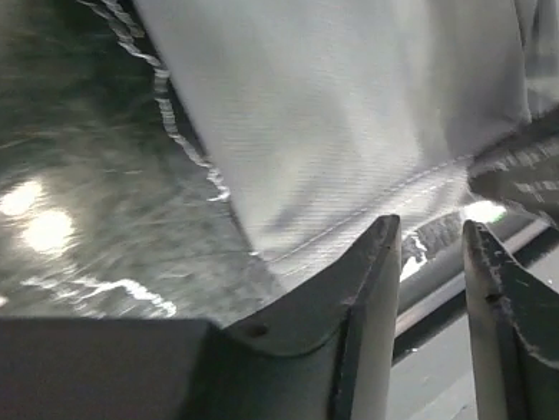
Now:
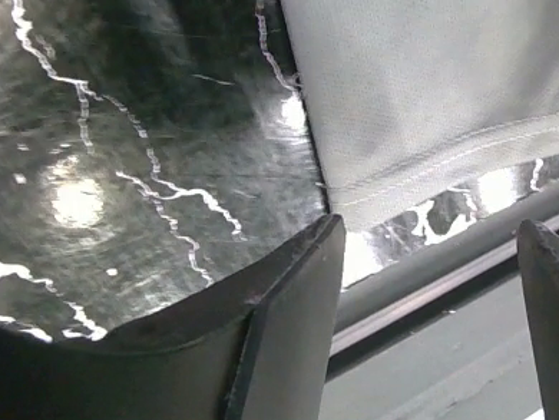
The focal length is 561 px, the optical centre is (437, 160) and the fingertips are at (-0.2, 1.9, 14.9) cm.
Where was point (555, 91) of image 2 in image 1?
[488, 126]
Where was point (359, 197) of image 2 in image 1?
[297, 265]
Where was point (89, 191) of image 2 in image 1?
out of view
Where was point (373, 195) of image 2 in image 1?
[311, 262]
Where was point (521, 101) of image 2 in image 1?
[453, 141]
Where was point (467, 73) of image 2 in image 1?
[391, 121]
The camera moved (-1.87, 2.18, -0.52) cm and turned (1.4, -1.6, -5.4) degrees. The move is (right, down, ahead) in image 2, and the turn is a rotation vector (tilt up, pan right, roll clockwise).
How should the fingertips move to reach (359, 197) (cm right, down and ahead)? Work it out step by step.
Same point in image 1: (297, 265)
Lens distortion: small
With the camera's turn undone = (297, 265) rotated by (-1.4, 1.6, 5.4) degrees = (303, 266)
Parallax in y = 266 - 197 = 69 px
Pixels from centre = 266 - 160 = 106 px
Depth = (focal length × move down - pixels from centre × move ahead) / parallax = (561 × 2.18 - 106 × (-0.52)) / 69 = (1222.98 - (-55.12)) / 69 = 1278.1 / 69 = 18.5 cm
Right of the camera = (x - centre x) × depth / focal length = (359 - 437) × 18.5 / 561 = -2.6 cm
Down from the camera = (y - centre y) × depth / focal length = (197 - 160) × 18.5 / 561 = 1.2 cm
Offset = (right, down, depth) - fingertips = (-2.6, 1.2, 18.5) - (-0.2, 1.9, 14.9) = (-2.4, -0.7, 3.6) cm
Between the fingers? no
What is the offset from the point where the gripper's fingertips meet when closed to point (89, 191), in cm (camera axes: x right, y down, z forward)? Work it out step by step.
Same point in image 1: out of view, so can't triangulate
Depth ≈ 15.5 cm
Right of the camera ≈ -9.8 cm
Down from the camera ≈ 0.9 cm
Offset = (right, down, depth) - fingertips = (-9.8, 0.9, 15.5) - (-0.2, 1.9, 14.9) = (-9.6, -1.0, 0.6) cm
Between the fingers? no
